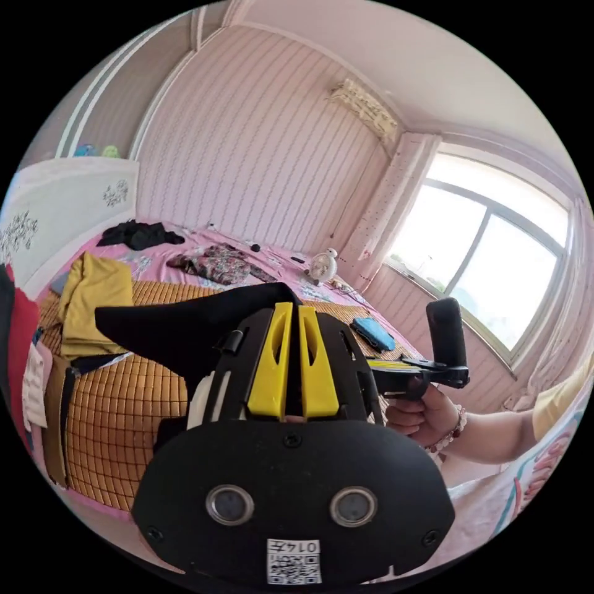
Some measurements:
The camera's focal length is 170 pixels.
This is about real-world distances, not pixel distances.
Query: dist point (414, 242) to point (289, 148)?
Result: 1.671m.
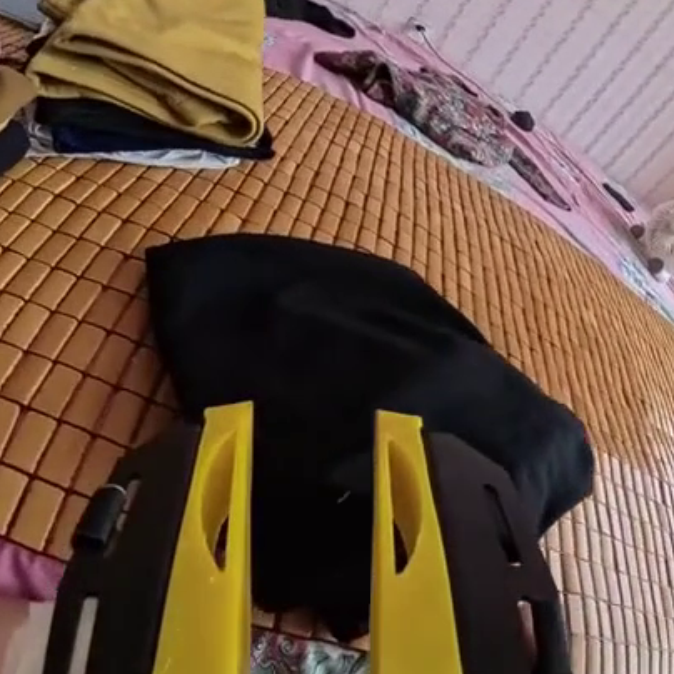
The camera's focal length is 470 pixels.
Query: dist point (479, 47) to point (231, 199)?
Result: 1.597m.
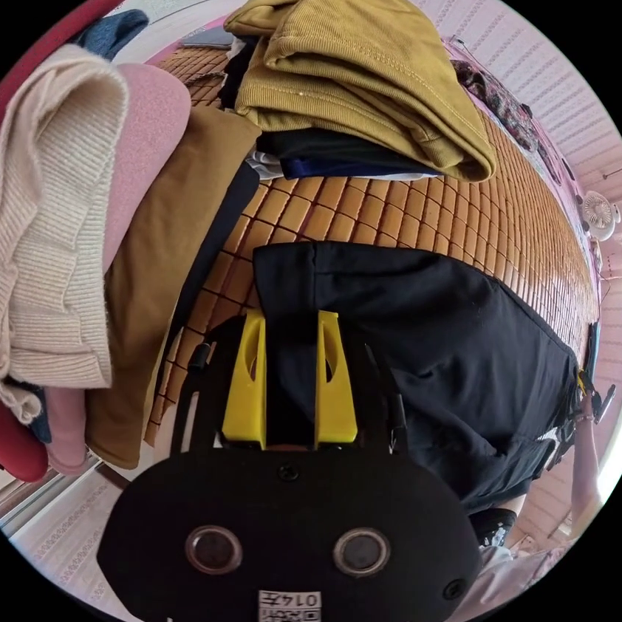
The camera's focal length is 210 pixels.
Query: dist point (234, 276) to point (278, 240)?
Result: 0.048m.
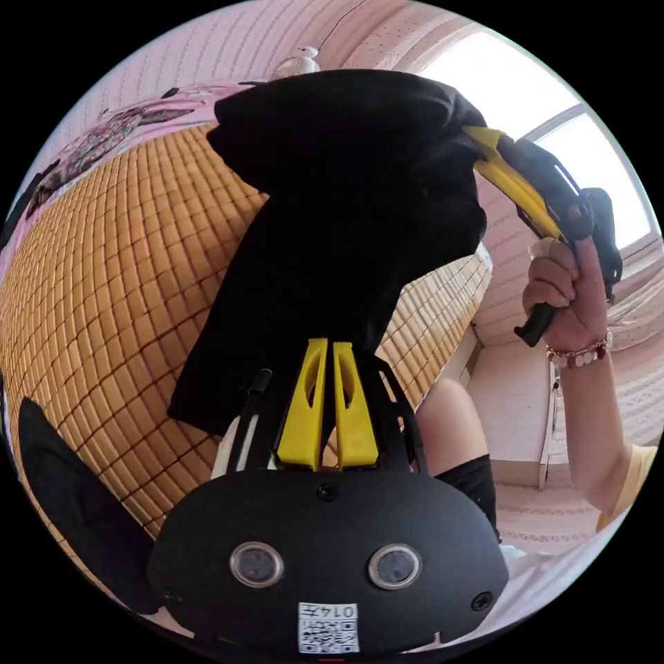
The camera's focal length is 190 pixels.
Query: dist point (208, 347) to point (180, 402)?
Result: 0.060m.
